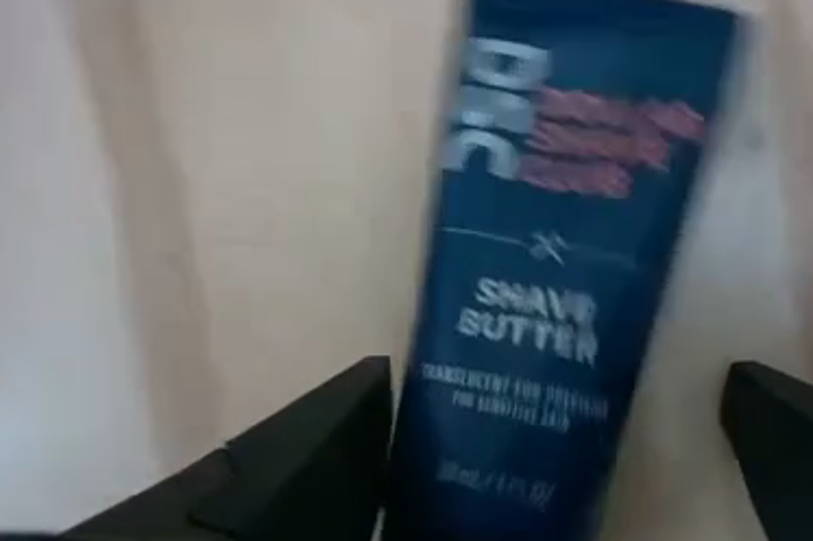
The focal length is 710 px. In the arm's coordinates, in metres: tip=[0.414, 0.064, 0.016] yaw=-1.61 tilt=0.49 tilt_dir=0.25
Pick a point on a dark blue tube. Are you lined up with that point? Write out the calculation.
Dark blue tube: pixel (548, 304)
Where the gripper would land: (566, 390)
Offset right in the image ≈ 0.000 m
Offset up in the image ≈ 0.012 m
Image right, in the arm's axes = (cos(yaw), sin(yaw)) = (cos(-1.61), sin(-1.61)) = (-0.039, -0.999)
Image up, in the arm's axes = (-sin(yaw), cos(yaw)) = (0.999, -0.039)
Move = offset right × image right + offset up × image up = 0.000 × (-0.039, -0.999) + 0.012 × (0.999, -0.039) = (0.012, 0.000) m
New position = tip + move = (0.414, 0.064) + (0.012, 0.000) = (0.426, 0.064) m
Distance to move = √(0.012² + 0.000²) = 0.012 m
Lined up (within 0.02 m)? 0.012 < 0.02, so yes
